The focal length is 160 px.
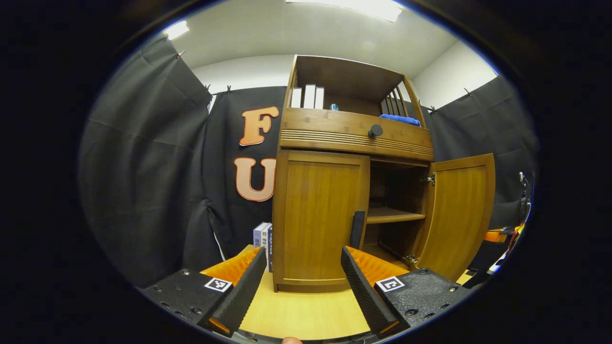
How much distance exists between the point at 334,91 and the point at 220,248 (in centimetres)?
147.6

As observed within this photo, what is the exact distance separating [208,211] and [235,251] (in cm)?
43.6

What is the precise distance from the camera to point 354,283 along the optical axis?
8.7 centimetres

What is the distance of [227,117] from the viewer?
100.5 centimetres

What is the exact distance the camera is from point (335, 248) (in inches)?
16.42

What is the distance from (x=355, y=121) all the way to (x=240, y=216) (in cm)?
99.6

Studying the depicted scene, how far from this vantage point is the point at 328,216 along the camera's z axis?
16.63 inches

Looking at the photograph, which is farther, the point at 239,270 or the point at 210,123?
the point at 210,123

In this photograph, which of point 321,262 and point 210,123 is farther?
point 210,123

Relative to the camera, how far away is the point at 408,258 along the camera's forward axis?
0.45m

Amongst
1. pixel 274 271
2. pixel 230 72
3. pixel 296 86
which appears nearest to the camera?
pixel 274 271

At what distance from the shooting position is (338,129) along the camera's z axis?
0.44 metres

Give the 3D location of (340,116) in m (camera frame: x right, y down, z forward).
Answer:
(0.113, -0.204, 0.441)

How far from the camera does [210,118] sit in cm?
95.3

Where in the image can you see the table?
(306, 310)

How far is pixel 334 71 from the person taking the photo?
0.61 m

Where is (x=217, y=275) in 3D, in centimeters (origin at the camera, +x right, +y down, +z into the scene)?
(-6.4, 8.4, 7.4)

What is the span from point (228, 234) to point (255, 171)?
60.6 centimetres
